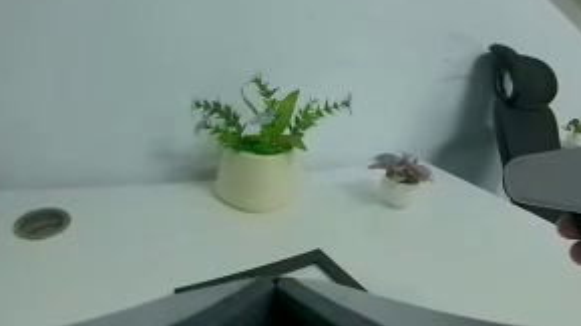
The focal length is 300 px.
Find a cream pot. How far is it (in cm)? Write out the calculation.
Pixel: (256, 182)
Edge pixels: (216, 180), (298, 182)
Apparent span = √((298 − 216)² + (182 − 180)²) = 82 px
Physical span ≈ 11.2 cm
Depth = focal length × physical span / apparent span = 300 × 11.2 / 82 = 41.0 cm
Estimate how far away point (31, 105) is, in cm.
34.5
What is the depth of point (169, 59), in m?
0.412
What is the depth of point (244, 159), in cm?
38.3
